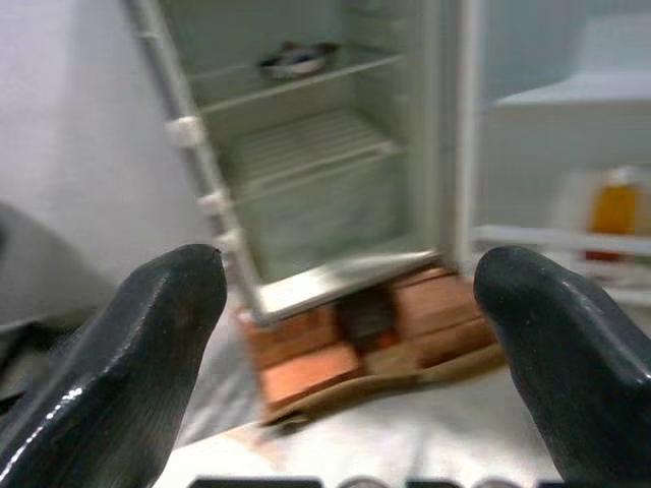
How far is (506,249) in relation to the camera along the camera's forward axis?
9.5cm

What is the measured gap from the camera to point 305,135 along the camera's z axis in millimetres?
913

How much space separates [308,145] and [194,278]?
0.817 meters

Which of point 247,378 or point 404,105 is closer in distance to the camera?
point 404,105

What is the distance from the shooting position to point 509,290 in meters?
0.088

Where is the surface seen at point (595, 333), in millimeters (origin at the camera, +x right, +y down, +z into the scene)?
(42, 14, 65)

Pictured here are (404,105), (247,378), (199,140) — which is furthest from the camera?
(247,378)

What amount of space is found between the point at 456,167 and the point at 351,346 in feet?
1.684

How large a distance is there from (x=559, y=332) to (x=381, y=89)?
0.862m

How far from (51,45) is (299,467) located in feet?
3.228

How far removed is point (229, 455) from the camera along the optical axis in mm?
846

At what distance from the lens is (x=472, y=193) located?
68.5 centimetres

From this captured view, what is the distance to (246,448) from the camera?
0.852m

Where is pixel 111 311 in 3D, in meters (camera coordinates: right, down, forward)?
(-0.036, 0.011, 0.068)

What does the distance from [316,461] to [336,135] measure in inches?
26.07

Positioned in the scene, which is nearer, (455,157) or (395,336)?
(455,157)

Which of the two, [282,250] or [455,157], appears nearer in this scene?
[455,157]

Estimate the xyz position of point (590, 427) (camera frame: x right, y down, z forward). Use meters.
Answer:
(0.042, 0.030, 0.066)

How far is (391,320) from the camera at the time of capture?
1.033m

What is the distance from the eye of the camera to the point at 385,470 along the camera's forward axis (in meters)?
0.780

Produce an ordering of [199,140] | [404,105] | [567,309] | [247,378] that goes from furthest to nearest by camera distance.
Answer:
[247,378]
[404,105]
[199,140]
[567,309]

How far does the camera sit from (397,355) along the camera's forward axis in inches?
38.27

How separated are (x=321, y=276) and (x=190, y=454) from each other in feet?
1.505
